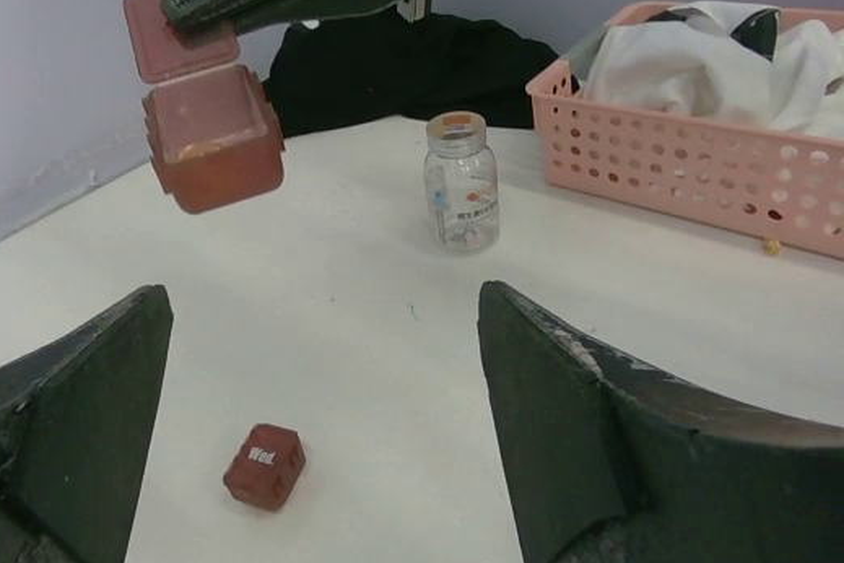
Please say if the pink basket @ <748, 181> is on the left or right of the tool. right
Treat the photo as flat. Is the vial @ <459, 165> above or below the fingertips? above
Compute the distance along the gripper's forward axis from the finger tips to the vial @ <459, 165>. about 0.213 metres
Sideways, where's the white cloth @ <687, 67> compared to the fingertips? 0.237 metres right
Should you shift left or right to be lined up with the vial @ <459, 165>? right
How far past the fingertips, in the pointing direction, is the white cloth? about 0.255 metres
